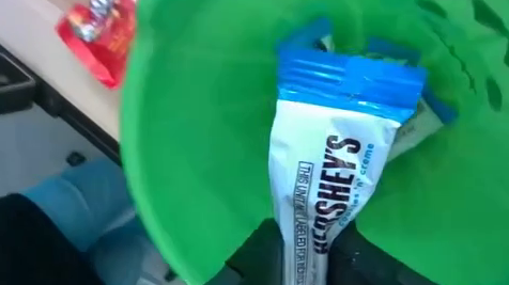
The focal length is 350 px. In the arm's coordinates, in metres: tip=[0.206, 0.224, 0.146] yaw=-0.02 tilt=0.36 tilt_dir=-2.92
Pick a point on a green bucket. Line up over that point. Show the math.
Green bucket: pixel (473, 151)
Where the gripper would land: (312, 239)
Error right in the image ≈ 0.055 m
Error up in the image ≈ 0.007 m
Image right, in the arm's axes = (cos(yaw), sin(yaw)) = (cos(-0.02), sin(-0.02)) = (1.000, -0.020)
Image up, in the arm's axes = (-sin(yaw), cos(yaw)) = (0.020, 1.000)
Move = error right × image right + error up × image up = 0.055 × (1.000, -0.020) + 0.007 × (0.020, 1.000) = (0.055, 0.006) m
New position = tip + move = (0.206, 0.224) + (0.055, 0.006) = (0.261, 0.230) m
Length of the move = √(0.055² + 0.006²) = 0.055 m
Lined up before moving (within 0.02 m)? 0.055 ≥ 0.02, so no
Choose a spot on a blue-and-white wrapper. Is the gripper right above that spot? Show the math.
Blue-and-white wrapper: pixel (328, 177)
Where the gripper would land: (312, 239)
Error right in the image ≈ 0.006 m
Error up in the image ≈ 0.028 m
Image right, in the arm's axes = (cos(yaw), sin(yaw)) = (cos(-0.02), sin(-0.02)) = (1.000, -0.020)
Image up, in the arm's axes = (-sin(yaw), cos(yaw)) = (0.020, 1.000)
Move = error right × image right + error up × image up = 0.006 × (1.000, -0.020) + 0.028 × (0.020, 1.000) = (0.007, 0.028) m
New position = tip + move = (0.206, 0.224) + (0.007, 0.028) = (0.213, 0.252) m
Length of the move = √(0.007² + 0.028²) = 0.029 m
Lined up (within 0.02 m)? 0.029 ≥ 0.02, so no
